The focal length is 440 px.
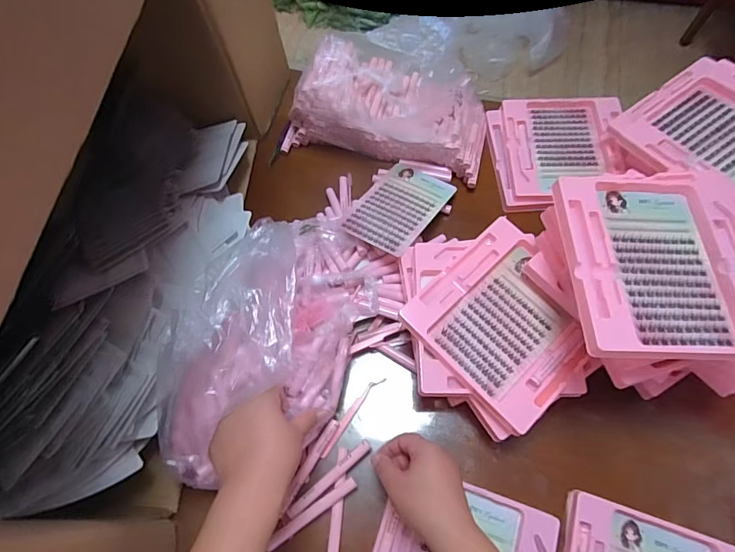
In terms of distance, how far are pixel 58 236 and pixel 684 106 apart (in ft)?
2.804

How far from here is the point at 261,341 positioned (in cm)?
47.6

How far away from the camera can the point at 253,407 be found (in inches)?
17.42

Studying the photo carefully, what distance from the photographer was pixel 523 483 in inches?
21.21

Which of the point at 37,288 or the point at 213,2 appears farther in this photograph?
the point at 213,2

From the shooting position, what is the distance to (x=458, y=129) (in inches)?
26.98

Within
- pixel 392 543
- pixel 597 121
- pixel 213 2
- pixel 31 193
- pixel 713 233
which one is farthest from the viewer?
pixel 597 121

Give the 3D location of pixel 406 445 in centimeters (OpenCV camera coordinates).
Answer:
(4.2, 18.4, 48.3)

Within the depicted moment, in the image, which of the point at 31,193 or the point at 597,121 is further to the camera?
the point at 597,121

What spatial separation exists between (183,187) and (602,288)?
54.6 cm

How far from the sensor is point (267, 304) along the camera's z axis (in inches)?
19.22

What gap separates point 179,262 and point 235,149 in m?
0.206

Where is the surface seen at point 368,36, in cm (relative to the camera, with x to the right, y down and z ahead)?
(0.2, -38.1, 70.6)

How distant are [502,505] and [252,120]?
0.662 metres

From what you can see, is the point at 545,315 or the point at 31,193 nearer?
the point at 31,193

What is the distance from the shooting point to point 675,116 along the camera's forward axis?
2.087ft

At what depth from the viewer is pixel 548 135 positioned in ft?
2.422

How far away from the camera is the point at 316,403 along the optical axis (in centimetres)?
52.9

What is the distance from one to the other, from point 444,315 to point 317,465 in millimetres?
242

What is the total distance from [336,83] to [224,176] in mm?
221

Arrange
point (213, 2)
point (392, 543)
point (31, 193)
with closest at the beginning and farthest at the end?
point (31, 193), point (392, 543), point (213, 2)

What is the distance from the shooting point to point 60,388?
17.37 inches

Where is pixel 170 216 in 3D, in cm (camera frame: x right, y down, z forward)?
(-27.2, -8.2, 61.2)
